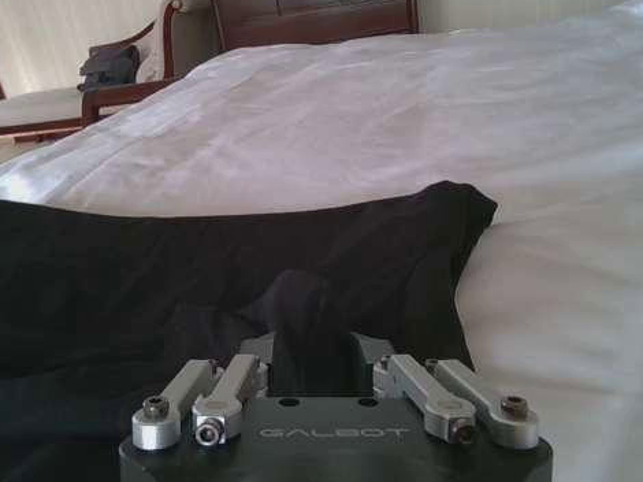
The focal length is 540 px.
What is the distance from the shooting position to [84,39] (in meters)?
3.783

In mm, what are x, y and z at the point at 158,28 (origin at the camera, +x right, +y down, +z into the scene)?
(-917, -1195, 2916)

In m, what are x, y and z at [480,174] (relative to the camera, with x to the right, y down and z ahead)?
(0.148, -0.062, 0.507)

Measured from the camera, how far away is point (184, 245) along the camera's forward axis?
435 mm

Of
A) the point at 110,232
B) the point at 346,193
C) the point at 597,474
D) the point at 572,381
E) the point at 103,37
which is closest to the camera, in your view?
the point at 597,474

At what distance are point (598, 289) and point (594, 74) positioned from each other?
0.551m

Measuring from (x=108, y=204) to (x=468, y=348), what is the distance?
41.8cm

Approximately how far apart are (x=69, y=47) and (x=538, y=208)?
422.8 centimetres

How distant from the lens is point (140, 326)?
329 millimetres

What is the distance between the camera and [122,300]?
371mm

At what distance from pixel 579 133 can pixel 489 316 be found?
346 mm

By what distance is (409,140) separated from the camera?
2.000 ft

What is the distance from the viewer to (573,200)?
42.4 centimetres

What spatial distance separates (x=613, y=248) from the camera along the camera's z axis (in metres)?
0.337

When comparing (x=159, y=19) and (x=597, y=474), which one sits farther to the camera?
(x=159, y=19)

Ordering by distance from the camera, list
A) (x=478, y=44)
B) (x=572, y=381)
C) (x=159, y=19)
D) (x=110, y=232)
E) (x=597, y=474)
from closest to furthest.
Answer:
(x=597, y=474), (x=572, y=381), (x=110, y=232), (x=478, y=44), (x=159, y=19)

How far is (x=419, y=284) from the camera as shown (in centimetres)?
30.0

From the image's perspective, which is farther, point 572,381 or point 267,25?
point 267,25

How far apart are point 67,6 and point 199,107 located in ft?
11.602

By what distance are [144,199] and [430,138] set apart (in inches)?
12.68

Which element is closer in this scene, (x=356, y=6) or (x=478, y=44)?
(x=478, y=44)

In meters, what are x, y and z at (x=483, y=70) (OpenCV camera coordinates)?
(0.244, -0.258, 0.815)

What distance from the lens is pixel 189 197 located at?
557 millimetres
